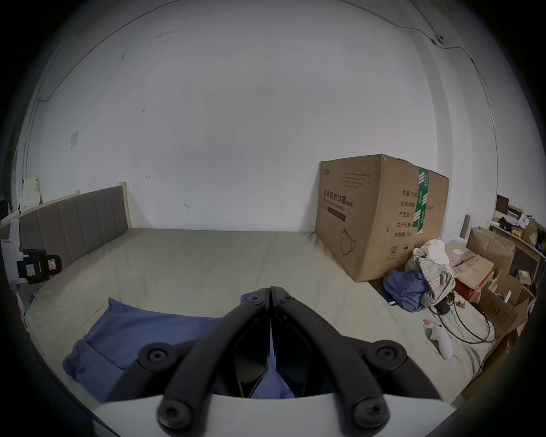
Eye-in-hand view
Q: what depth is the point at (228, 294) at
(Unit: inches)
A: The point at (228, 294) sits about 19.4 in away.
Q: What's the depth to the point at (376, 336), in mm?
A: Somewhere near 308 mm.
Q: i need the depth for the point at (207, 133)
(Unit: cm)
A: 91.8 cm.
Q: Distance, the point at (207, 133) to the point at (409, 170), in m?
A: roughly 1.126 m
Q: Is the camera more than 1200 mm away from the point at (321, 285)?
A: No.
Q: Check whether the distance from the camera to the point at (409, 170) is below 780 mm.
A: Yes.
